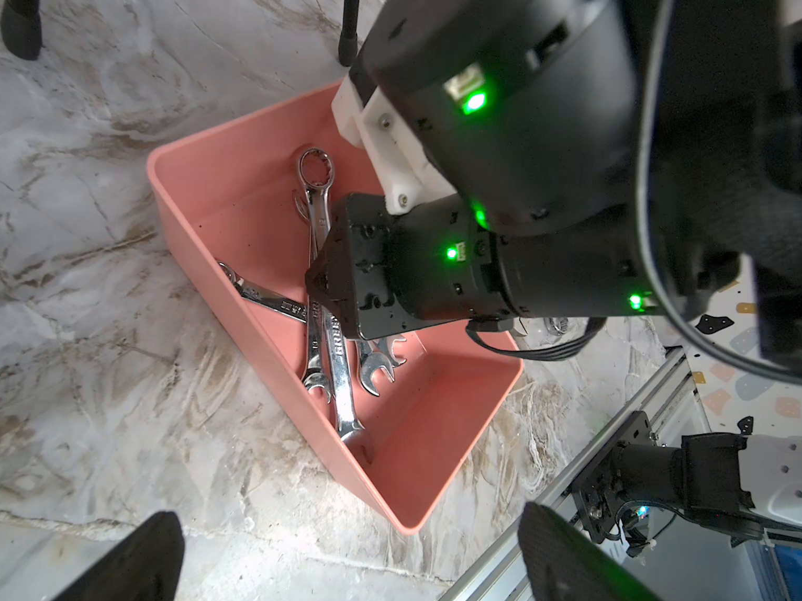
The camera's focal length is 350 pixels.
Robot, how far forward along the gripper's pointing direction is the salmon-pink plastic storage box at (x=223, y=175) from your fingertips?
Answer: Around 0.169m to go.
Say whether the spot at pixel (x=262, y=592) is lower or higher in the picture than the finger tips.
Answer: The spot at pixel (x=262, y=592) is lower in the picture.
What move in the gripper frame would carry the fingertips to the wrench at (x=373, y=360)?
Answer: Move the gripper 0.017m to the right, 0.066m down and 0.183m forward.
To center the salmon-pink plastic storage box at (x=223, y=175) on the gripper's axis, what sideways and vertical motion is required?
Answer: Go 0.079m to the left and 0.068m up.
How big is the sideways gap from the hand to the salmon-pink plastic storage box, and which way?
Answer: 0.079m to the left.
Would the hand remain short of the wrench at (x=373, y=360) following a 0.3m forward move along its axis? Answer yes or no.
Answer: No.
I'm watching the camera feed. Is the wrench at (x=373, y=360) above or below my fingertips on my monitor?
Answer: The wrench at (x=373, y=360) appears above the fingertips in the image.
